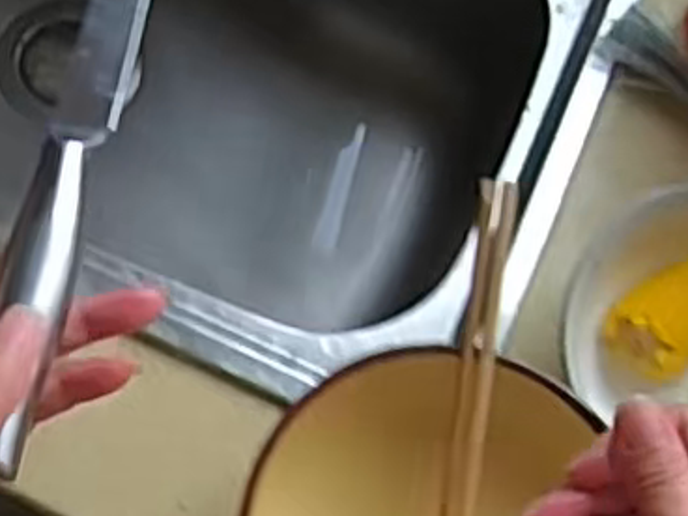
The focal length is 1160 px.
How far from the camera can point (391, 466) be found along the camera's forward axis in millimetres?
536

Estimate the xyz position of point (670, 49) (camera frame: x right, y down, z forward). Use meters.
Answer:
(0.182, -0.117, 0.660)

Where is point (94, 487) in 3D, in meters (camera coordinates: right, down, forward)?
(-0.122, 0.112, 0.566)

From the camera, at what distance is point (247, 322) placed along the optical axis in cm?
62.5

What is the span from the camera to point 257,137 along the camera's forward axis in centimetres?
84.7

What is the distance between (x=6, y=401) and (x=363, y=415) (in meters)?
0.24

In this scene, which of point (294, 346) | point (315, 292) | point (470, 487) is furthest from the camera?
point (315, 292)

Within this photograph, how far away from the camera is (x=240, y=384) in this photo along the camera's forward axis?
1.952 ft

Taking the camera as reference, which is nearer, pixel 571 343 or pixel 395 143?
pixel 571 343

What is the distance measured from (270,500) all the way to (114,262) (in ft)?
0.55

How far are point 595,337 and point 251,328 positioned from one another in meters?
0.18

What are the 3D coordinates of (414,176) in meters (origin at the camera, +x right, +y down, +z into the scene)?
(0.048, -0.057, 0.817)

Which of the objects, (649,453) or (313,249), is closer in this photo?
(649,453)

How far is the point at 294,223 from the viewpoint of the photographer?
2.690 feet

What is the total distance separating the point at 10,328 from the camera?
12.89 inches

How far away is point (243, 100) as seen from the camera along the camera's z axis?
857mm

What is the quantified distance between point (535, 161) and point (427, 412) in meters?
0.19

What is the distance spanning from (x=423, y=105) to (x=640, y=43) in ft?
0.69

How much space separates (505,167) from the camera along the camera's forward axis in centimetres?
66.6

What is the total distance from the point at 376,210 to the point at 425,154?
5.3cm

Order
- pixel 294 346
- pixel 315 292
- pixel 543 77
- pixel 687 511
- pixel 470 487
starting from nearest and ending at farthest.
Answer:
1. pixel 687 511
2. pixel 470 487
3. pixel 294 346
4. pixel 543 77
5. pixel 315 292

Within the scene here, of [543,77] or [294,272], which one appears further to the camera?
[294,272]

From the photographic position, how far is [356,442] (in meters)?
0.53
